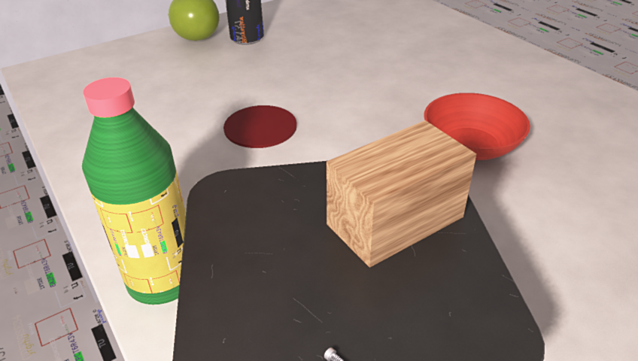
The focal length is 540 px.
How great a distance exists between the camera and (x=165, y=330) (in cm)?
43.1

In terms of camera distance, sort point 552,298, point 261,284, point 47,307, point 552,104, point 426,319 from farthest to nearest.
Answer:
point 47,307
point 552,104
point 552,298
point 261,284
point 426,319

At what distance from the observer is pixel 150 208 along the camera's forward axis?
0.390 meters

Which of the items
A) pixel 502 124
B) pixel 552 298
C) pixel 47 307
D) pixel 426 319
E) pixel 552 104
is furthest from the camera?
pixel 47 307

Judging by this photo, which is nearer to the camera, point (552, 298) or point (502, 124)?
point (552, 298)

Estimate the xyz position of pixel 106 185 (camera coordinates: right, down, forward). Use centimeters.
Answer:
(-14.5, 0.3, 37.0)

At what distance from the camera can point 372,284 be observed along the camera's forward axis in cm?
31.4

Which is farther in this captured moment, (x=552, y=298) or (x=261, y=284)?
(x=552, y=298)

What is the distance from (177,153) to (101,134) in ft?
0.834

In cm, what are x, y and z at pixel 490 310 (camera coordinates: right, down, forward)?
(9.5, 7.2, 29.8)

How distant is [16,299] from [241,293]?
4.753 feet

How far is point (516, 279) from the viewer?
46.7 cm

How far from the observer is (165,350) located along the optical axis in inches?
16.42

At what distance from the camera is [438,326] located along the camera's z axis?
11.46 inches

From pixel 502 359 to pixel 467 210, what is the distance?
11.3 cm

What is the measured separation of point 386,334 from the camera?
288 millimetres

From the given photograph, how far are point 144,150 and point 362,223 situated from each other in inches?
6.46

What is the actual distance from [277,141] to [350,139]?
0.280ft

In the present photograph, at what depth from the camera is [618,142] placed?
2.038ft

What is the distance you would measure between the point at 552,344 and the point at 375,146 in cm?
22.3

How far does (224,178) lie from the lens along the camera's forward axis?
0.392 metres

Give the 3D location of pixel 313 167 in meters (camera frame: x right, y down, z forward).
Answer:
(-0.004, -0.010, 0.401)
